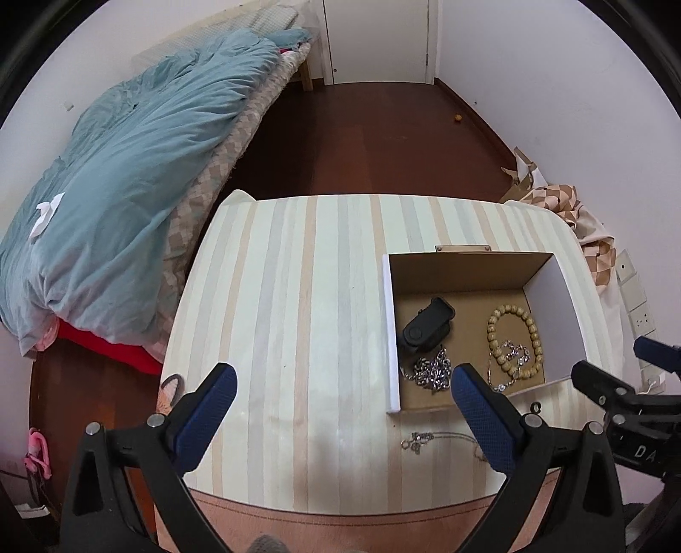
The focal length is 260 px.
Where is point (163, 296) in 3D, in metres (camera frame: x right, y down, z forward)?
(-0.263, 0.011, 0.319)

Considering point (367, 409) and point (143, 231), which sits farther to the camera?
point (143, 231)

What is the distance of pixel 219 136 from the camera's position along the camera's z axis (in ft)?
1.385

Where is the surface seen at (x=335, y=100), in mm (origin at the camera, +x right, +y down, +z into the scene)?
(-54, -1359, 1524)

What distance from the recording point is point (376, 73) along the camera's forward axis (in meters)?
1.639

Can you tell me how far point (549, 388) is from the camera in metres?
0.200

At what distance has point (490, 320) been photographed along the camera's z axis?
0.781 ft

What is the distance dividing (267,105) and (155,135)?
0.498 m

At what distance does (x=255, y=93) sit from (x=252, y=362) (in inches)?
31.57

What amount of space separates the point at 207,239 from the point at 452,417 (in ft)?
1.214

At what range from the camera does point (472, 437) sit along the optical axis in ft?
0.629

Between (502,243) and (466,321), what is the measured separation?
0.425 ft

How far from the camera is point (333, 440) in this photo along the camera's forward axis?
0.670 ft

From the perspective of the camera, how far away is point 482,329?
0.786 feet

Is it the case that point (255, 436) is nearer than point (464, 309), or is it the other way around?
point (255, 436)

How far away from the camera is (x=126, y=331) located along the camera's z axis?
0.254 meters

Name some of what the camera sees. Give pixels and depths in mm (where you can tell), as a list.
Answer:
- teal duvet [119, 179]
- black band [425, 325]
- table [289, 297]: 276 mm
- wooden bead bracelet [515, 332]
- thin necklace [425, 438]
- open cardboard box [390, 323]: 178 mm

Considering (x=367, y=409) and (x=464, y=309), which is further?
(x=464, y=309)
